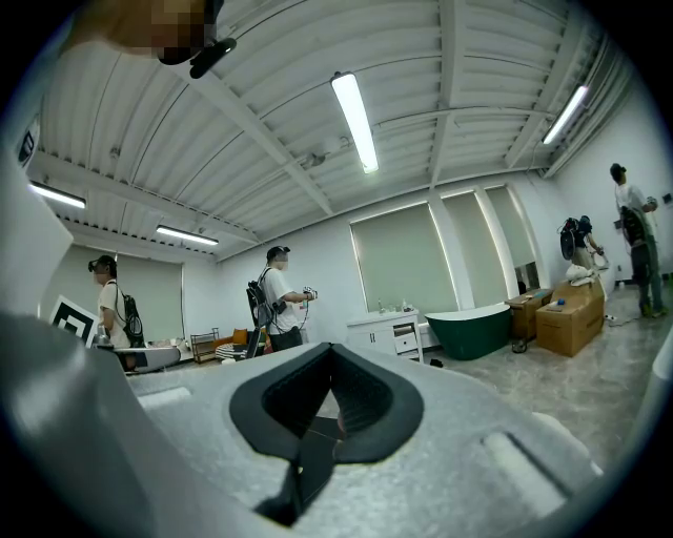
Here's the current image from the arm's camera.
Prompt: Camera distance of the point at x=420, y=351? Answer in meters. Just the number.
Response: 1.84

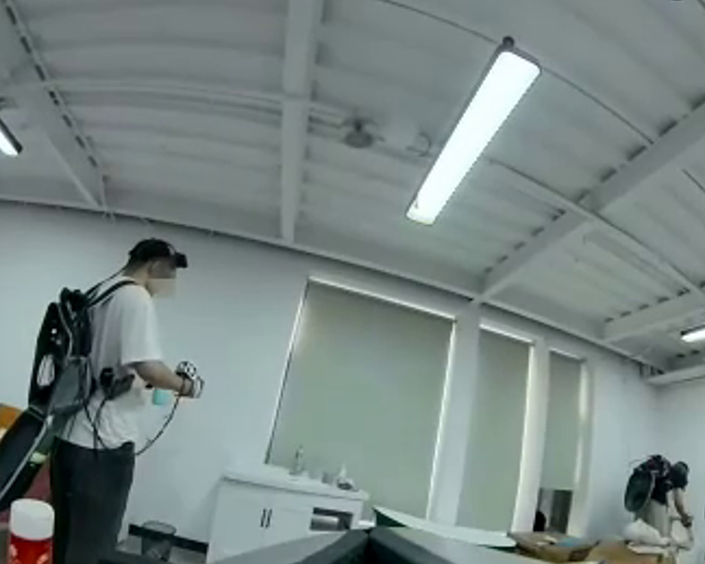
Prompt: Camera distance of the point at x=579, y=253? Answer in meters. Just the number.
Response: 2.53

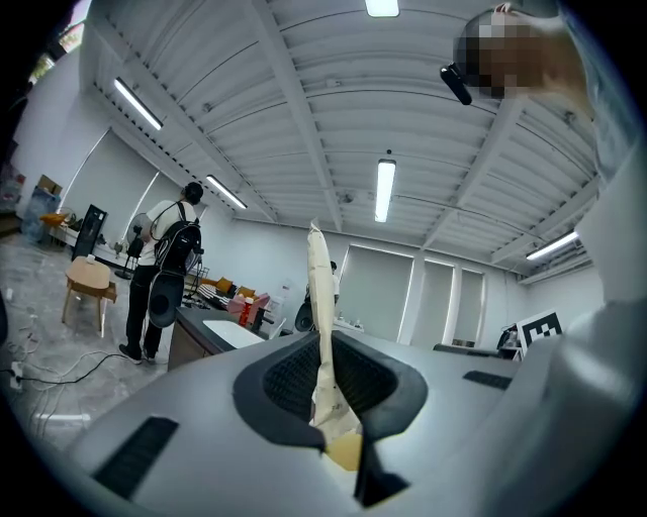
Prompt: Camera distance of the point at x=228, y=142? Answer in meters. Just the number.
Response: 1.89

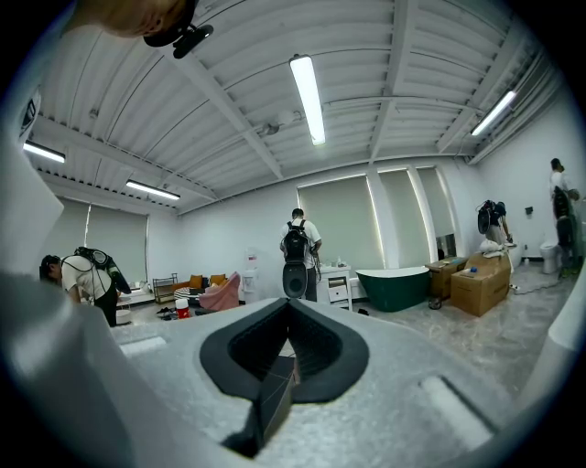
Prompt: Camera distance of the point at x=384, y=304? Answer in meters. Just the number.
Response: 1.78

